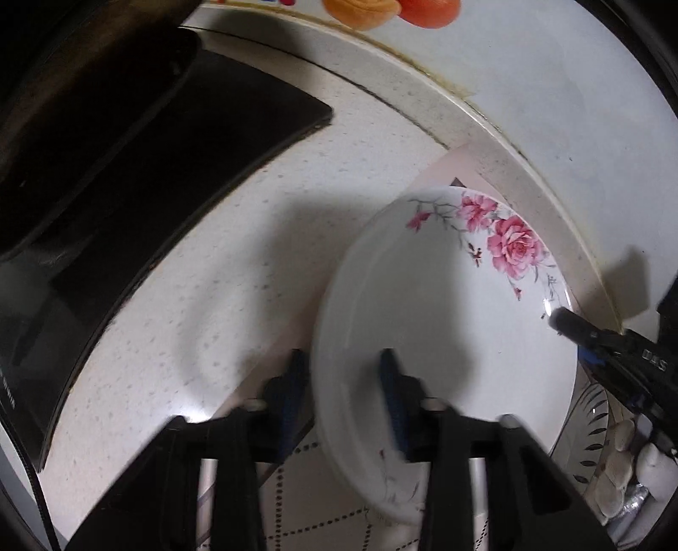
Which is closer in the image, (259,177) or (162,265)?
(162,265)

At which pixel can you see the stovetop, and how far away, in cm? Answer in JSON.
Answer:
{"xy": [140, 178], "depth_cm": 13.5}

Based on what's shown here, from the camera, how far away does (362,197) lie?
0.593 ft

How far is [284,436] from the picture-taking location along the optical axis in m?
0.070

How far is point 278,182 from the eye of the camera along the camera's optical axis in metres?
0.168

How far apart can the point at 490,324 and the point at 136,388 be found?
0.247m

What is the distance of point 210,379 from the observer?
13.1cm

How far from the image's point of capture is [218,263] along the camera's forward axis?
14.7 cm

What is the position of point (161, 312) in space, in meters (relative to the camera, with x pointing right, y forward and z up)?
(-0.110, 0.131, -0.016)

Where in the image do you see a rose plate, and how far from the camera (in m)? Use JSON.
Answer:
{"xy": [445, 331], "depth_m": 0.158}

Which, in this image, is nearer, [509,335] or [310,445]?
[310,445]

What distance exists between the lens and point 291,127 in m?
0.178

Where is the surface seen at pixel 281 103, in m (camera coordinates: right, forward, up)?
(-0.053, 0.180, 0.157)

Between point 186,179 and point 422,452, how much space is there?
19.9 cm

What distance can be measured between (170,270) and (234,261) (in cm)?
4.4

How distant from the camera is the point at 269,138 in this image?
17.1 centimetres

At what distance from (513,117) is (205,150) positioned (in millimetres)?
254

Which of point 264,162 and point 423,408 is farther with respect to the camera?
point 264,162

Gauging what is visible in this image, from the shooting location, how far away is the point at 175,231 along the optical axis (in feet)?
0.460
